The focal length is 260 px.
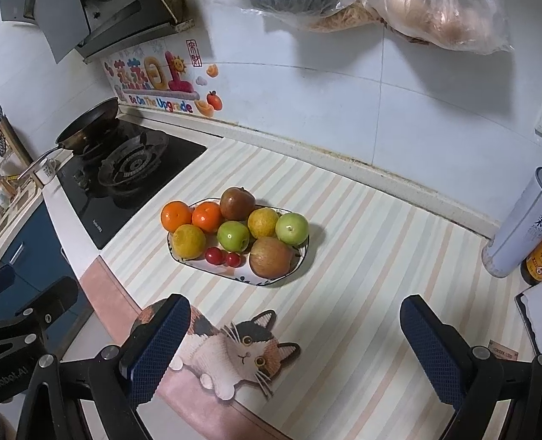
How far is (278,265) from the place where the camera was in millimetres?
392

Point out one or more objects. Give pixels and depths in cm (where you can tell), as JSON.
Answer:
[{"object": "red apple", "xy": [272, 257], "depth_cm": 39.2}, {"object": "metal can", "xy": [529, 219]}, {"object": "white oval plate", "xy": [281, 279], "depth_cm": 43.7}, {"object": "brownish pear", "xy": [238, 203], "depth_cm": 46.3}]

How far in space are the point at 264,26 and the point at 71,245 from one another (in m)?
0.727

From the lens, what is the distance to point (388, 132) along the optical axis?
42.6 cm

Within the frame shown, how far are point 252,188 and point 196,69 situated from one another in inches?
14.78

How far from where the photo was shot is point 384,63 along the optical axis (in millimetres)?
333

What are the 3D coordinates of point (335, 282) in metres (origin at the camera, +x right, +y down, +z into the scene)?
(0.106, 0.104, 0.417)

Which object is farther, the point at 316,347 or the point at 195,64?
the point at 195,64

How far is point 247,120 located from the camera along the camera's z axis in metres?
0.650

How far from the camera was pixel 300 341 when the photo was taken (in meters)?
0.366

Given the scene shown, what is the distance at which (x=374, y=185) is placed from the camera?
52.4cm

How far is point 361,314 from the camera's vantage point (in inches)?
14.73

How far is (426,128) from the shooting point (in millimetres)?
368

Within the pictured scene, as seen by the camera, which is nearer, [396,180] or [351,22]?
[351,22]

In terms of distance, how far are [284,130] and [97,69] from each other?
1078 millimetres

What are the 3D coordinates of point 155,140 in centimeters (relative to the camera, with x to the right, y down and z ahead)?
(-36.1, -24.5, 73.6)

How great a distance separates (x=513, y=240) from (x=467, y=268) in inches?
4.35

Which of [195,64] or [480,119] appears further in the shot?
[195,64]
